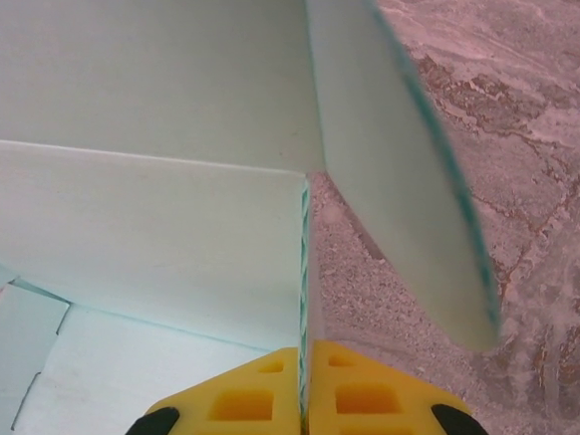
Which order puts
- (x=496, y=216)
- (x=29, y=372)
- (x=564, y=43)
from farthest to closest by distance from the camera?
1. (x=564, y=43)
2. (x=496, y=216)
3. (x=29, y=372)

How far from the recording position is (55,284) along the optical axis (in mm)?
179

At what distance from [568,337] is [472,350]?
5.0 cm

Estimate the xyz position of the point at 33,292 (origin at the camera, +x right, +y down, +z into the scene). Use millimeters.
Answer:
(-121, 35, 185)

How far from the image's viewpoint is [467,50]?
272 mm

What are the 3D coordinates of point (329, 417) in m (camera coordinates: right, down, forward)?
(0.006, 0.031, 0.060)

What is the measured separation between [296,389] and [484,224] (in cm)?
18.9

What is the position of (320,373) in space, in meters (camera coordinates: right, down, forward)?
(0.006, 0.030, 0.075)

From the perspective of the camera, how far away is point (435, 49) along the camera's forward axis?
0.27 m

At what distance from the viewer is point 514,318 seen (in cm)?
20.0

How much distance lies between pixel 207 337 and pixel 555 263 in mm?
190

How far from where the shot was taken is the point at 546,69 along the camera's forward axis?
0.26m

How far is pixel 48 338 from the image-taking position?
187mm

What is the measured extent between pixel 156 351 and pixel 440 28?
28.4cm

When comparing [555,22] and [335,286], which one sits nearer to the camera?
[335,286]

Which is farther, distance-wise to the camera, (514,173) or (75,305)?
(514,173)

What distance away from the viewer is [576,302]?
0.20 metres

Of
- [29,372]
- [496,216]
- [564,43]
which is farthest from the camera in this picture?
[564,43]

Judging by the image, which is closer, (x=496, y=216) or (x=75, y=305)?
(x=75, y=305)

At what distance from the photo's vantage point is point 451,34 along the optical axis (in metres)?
0.28

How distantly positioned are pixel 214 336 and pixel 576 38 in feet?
1.04

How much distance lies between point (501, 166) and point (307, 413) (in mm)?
223

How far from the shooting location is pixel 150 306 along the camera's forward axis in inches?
6.75
